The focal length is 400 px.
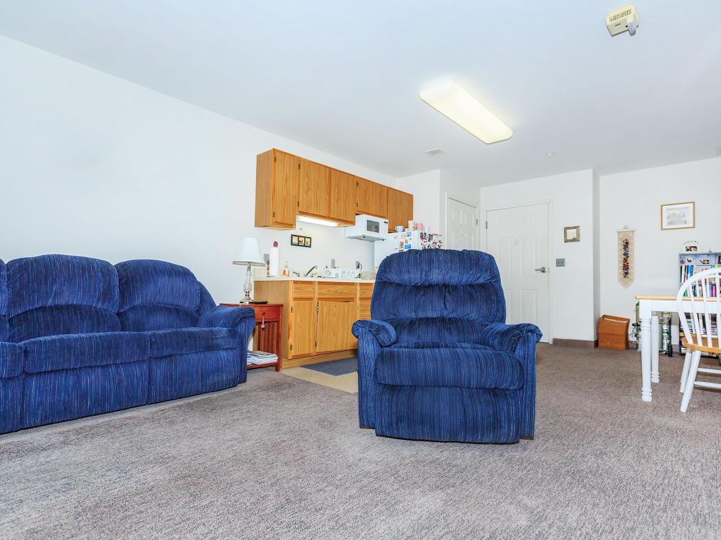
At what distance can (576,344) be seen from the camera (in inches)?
219

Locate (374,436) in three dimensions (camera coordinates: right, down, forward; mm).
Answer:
(72, 864, 2062)

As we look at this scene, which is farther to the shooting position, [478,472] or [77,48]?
[77,48]

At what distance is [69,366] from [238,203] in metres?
2.32

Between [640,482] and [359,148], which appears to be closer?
[640,482]

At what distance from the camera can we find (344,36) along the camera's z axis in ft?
8.95

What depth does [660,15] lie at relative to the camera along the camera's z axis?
7.93 feet

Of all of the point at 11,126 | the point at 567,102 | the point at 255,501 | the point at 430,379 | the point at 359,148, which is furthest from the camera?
the point at 359,148

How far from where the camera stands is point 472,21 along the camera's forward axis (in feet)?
8.32

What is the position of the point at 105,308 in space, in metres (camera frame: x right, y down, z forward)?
(-1.81, 0.28, 2.85)

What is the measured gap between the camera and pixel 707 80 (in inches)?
125

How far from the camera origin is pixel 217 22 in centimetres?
262

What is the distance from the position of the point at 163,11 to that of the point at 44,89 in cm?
124

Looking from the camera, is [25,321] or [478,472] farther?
[25,321]

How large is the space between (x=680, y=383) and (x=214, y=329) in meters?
3.82

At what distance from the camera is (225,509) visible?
137 centimetres

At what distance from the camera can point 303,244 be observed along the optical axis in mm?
4739

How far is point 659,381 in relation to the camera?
3360 mm

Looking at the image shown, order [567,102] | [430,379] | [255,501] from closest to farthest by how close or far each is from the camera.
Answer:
[255,501]
[430,379]
[567,102]

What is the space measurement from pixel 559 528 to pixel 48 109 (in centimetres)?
399

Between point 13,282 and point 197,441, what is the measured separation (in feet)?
5.34

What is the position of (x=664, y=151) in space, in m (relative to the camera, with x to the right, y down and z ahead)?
(3.69, -1.44, 4.76)

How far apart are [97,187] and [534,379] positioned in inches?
136
